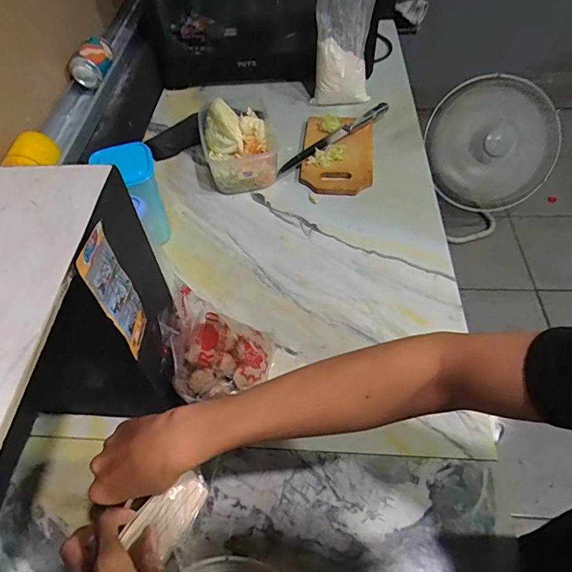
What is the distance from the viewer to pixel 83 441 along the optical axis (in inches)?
22.13

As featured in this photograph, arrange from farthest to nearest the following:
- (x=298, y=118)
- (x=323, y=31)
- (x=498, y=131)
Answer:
1. (x=498, y=131)
2. (x=298, y=118)
3. (x=323, y=31)

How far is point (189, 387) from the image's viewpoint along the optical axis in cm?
52.0

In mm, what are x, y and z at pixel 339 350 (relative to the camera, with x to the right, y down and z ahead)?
(75, 91, 629)

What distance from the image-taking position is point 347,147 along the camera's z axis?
0.858 m

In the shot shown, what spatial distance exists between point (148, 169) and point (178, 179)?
0.661 ft

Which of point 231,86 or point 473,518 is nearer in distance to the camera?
point 473,518

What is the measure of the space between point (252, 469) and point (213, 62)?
855 mm

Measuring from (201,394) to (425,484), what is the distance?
0.280m

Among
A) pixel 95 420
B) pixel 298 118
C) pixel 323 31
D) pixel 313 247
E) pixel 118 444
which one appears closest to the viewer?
pixel 118 444

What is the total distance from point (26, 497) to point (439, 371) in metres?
0.506

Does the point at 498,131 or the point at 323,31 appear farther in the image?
the point at 498,131

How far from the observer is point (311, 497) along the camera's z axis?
1.699 feet

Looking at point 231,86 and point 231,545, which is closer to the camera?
point 231,545

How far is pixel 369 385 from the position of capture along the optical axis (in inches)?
14.40

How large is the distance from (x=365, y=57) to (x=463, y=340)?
2.568ft

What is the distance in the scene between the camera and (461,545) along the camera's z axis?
489 millimetres

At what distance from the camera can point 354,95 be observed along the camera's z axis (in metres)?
0.944

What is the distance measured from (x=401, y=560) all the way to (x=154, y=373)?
0.338 metres

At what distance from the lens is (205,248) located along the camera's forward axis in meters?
0.746

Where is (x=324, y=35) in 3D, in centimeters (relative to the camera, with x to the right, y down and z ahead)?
(7.4, -49.8, 88.7)

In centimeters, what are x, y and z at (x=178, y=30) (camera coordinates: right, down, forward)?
(-23.1, -54.7, 93.5)

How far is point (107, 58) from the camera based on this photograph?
0.839 m
